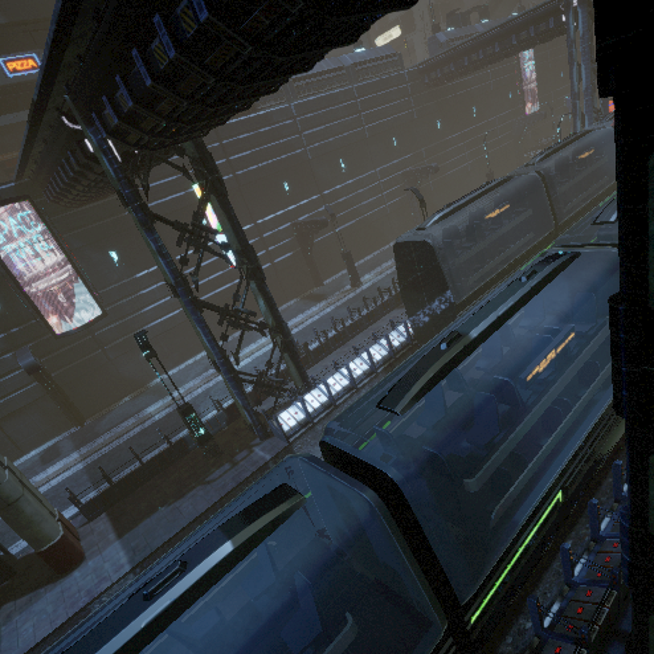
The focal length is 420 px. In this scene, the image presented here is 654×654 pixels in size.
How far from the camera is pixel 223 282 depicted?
94.8 ft

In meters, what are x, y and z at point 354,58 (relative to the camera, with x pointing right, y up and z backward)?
(2.28, 20.22, -34.22)

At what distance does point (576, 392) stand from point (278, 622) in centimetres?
843

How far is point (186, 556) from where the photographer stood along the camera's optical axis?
5.05 metres

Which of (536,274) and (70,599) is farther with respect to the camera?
(70,599)

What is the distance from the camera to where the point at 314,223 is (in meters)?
29.2

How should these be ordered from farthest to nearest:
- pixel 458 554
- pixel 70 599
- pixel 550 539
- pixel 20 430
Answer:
pixel 20 430, pixel 70 599, pixel 550 539, pixel 458 554

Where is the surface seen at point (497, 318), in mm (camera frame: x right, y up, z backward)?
(3224, 148, -7767)

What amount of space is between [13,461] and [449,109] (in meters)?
42.4

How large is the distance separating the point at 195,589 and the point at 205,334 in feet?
34.8

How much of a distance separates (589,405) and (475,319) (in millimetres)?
4690

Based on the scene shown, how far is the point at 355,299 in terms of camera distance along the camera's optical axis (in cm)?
2725

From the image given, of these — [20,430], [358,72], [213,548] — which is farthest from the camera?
[358,72]

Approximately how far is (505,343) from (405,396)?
4.28m

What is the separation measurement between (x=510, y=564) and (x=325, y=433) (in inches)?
383

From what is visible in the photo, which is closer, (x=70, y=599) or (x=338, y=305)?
(x=70, y=599)

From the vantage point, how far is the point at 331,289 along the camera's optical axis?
31.1 meters

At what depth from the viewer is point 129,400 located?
2535 cm

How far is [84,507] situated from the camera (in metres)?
15.5

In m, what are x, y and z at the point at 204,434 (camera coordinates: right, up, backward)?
(-4.50, -4.08, -15.97)

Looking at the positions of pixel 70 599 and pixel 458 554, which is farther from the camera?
pixel 70 599

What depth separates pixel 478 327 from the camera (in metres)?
7.57

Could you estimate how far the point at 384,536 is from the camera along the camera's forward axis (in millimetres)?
5689
